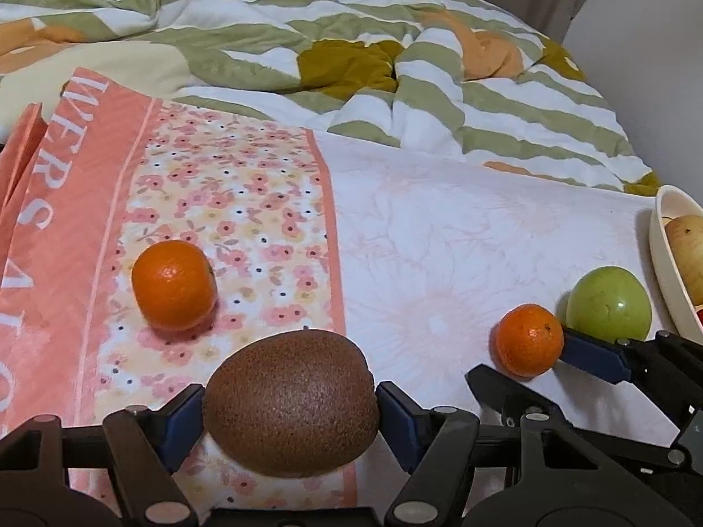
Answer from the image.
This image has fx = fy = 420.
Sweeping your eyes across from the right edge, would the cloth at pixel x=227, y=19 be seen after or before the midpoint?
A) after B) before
A
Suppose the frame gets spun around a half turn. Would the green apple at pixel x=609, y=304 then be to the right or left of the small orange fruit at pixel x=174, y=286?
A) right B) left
B
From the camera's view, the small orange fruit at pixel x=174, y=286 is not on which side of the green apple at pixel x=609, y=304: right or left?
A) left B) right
B
